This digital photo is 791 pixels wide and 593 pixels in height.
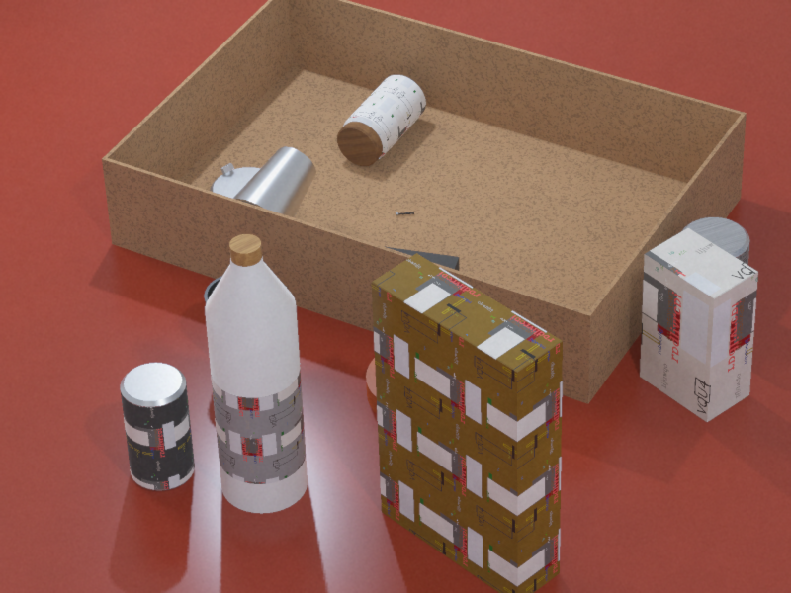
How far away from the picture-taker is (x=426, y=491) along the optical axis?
8.727ft

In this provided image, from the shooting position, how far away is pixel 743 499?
274.3cm

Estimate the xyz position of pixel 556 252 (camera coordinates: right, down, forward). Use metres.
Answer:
(0.180, -0.049, 3.056)

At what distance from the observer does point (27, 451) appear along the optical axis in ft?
9.28

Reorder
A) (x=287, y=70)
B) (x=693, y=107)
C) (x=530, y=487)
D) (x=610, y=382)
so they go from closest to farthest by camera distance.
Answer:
(x=530, y=487) → (x=610, y=382) → (x=693, y=107) → (x=287, y=70)

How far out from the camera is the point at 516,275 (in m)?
3.03

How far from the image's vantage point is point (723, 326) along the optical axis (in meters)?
2.76

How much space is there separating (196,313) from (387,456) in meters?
0.40

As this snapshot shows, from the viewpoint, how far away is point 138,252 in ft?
10.11

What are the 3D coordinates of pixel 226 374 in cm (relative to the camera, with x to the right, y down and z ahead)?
(-16.3, 7.5, 264.0)

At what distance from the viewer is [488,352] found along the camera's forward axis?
8.102 feet

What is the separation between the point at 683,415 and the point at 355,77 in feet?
2.31

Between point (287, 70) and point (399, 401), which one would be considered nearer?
point (399, 401)

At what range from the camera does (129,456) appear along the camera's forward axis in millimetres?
2771

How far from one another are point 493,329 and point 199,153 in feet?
2.65

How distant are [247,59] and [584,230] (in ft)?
1.55

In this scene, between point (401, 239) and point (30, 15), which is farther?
point (30, 15)
